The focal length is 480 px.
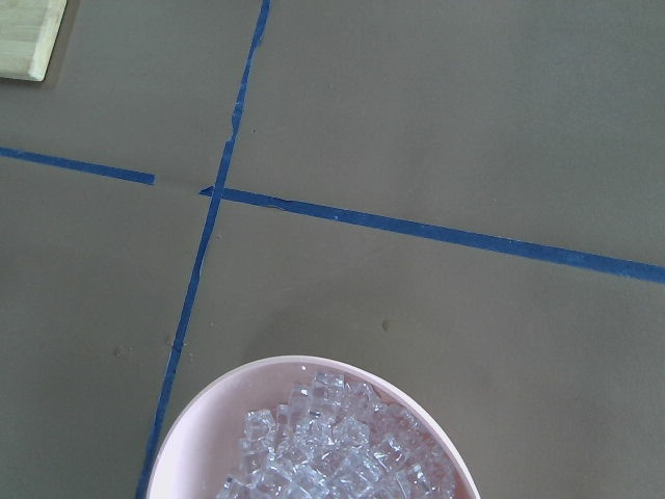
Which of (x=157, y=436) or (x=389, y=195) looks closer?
(x=389, y=195)

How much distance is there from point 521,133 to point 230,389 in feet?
0.85

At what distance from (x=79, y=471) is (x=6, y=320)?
0.573 feet

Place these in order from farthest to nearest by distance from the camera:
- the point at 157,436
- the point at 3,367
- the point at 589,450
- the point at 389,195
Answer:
1. the point at 3,367
2. the point at 157,436
3. the point at 389,195
4. the point at 589,450

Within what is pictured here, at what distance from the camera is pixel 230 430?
32.7 cm

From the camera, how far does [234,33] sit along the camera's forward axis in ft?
1.43

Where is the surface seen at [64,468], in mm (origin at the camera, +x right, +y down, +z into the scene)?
(-246, 201, 437)

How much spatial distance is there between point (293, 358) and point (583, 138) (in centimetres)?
23.7

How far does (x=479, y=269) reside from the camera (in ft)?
1.09

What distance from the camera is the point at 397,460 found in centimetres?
29.4

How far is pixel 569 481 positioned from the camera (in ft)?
0.97

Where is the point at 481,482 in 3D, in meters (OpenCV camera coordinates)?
(0.097, 0.154, 0.314)

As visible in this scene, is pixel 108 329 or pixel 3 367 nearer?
pixel 108 329

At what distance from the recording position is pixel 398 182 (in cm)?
36.1

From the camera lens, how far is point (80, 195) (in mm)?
476

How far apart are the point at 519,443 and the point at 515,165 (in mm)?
184

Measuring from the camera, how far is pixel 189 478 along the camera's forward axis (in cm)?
31.6

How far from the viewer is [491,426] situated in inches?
12.45

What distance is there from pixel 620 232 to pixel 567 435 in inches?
5.20

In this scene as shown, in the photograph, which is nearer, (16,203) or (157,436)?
(157,436)

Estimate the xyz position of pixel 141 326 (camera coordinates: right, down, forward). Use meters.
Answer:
(-0.171, 0.070, 0.427)

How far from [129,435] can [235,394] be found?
0.582 ft

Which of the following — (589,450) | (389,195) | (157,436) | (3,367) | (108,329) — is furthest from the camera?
(3,367)
